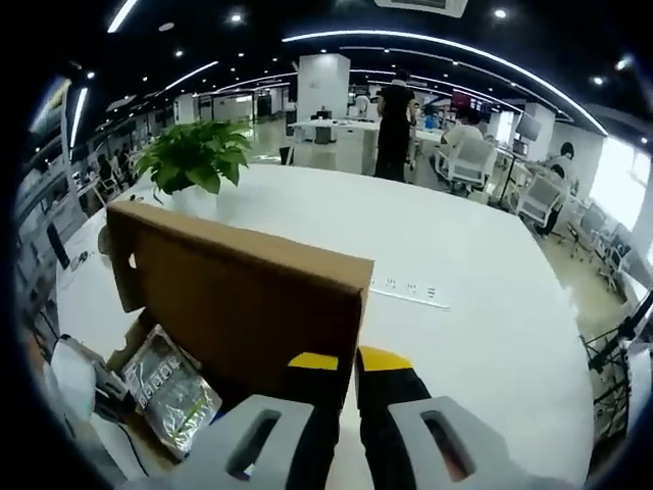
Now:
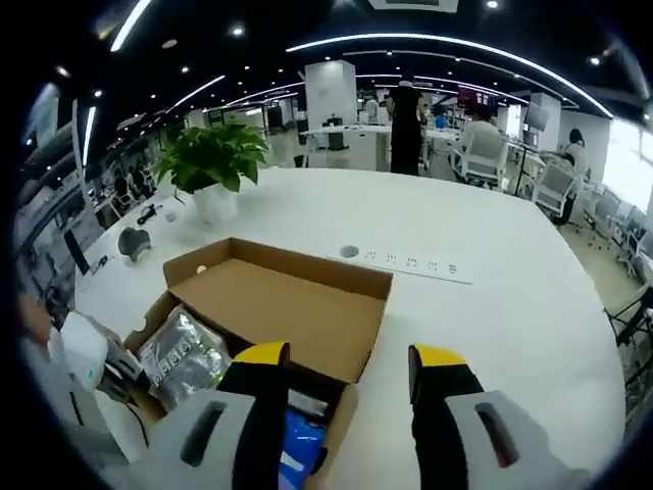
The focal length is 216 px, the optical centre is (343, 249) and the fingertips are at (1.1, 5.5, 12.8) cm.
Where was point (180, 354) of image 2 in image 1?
[162, 378]
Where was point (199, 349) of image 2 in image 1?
[180, 374]
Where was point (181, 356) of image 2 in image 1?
[163, 380]
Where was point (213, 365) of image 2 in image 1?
[195, 392]
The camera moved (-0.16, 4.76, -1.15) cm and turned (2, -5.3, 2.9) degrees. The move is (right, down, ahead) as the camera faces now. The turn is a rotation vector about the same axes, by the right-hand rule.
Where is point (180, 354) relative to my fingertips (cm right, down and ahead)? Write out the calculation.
Same point in image 1: (162, 378)
Lens distortion: too large to triangulate
Depth by eye ≈ 17.9 cm
Right of the camera ≈ -19.6 cm
Down from the camera ≈ 12.6 cm
Offset = (right, down, depth) − fingertips = (-19.6, 12.6, 17.9) − (1.1, 5.5, 12.8) = (-20.7, 7.1, 5.1) cm
Between the fingers? no
